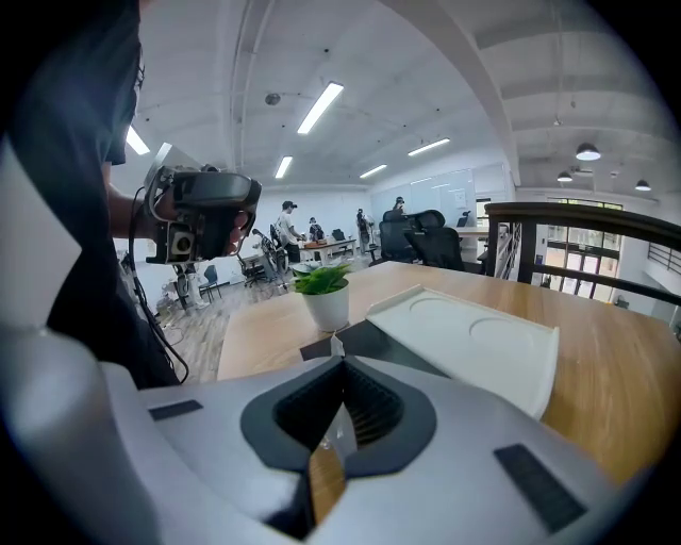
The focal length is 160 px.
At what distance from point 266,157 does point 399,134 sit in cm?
401.5

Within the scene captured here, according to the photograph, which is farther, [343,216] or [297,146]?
[343,216]

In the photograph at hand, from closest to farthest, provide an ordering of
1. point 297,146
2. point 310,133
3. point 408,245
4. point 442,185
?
point 408,245, point 310,133, point 297,146, point 442,185

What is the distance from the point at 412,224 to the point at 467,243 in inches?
176.21

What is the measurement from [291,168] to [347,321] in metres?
5.860

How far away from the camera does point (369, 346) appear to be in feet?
0.764

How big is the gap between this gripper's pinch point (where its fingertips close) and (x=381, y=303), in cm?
16.7

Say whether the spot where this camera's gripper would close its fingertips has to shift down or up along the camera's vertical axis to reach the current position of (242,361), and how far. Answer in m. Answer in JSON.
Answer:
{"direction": "down", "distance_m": 0.129}

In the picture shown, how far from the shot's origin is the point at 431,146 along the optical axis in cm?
318.4

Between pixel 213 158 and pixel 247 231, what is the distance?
501.8 cm

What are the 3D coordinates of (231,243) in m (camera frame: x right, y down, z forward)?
(-0.140, -0.039, 0.173)

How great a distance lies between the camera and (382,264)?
864mm

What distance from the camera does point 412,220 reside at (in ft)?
3.702

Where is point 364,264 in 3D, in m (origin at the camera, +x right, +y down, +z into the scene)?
(0.518, -0.249, 4.016)

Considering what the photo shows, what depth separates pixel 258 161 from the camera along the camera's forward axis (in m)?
3.796

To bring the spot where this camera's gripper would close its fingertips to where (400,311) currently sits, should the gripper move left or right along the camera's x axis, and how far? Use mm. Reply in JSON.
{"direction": "right", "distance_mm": 100}

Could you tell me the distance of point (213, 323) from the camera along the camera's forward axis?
2133mm

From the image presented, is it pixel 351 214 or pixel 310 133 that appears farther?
pixel 351 214

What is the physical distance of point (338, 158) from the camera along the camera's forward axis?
15.752 feet

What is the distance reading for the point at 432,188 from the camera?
14.665 ft

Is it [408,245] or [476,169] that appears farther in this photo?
[476,169]

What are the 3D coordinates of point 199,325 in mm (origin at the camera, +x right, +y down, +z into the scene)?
(-2416, 851, 2078)

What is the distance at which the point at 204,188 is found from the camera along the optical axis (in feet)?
0.374

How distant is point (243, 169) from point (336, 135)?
2930 millimetres

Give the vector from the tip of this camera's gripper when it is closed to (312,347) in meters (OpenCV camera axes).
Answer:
(-0.039, 0.054, 0.114)

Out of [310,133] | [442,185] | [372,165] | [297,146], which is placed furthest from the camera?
[372,165]

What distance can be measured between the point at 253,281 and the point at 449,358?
15.773ft
